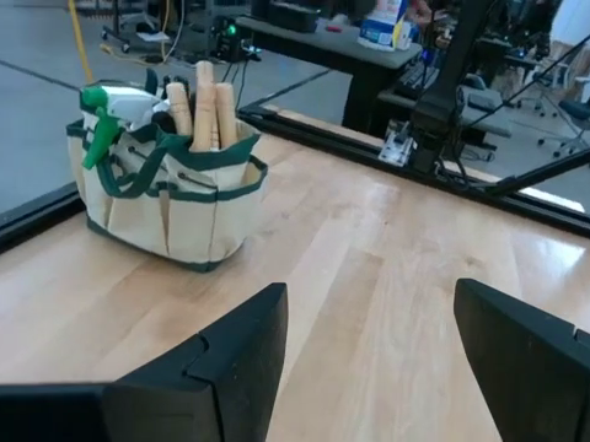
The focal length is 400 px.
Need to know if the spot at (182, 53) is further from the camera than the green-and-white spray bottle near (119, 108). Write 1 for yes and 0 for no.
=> 1
